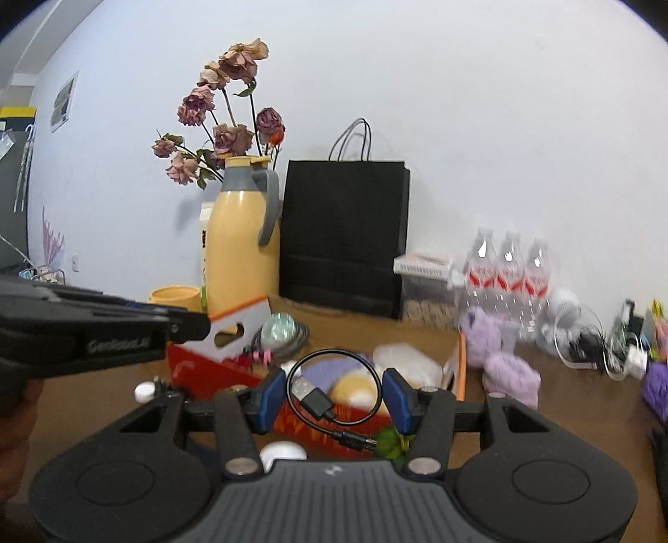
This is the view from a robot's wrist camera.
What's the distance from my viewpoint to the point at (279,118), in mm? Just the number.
505
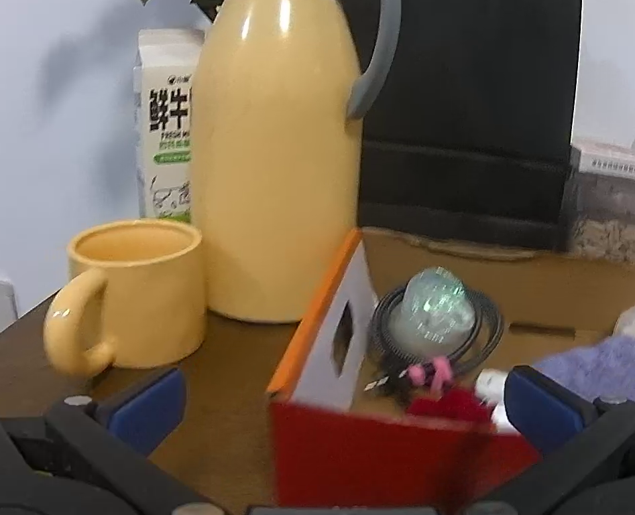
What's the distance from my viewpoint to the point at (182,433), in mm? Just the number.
261
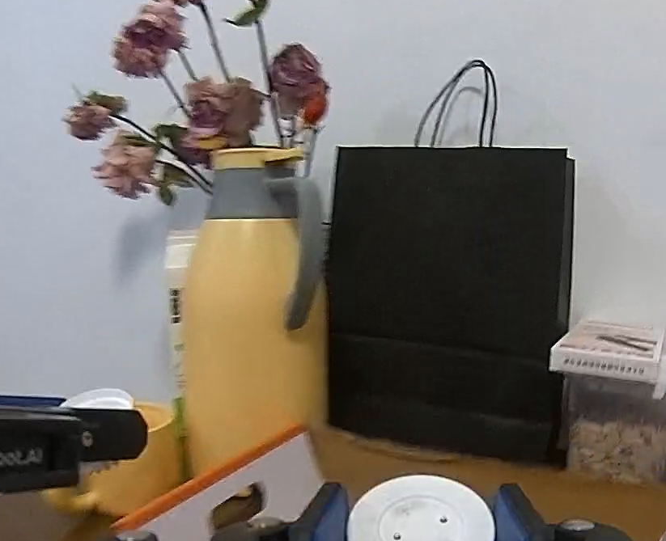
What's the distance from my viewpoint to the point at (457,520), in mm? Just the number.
126
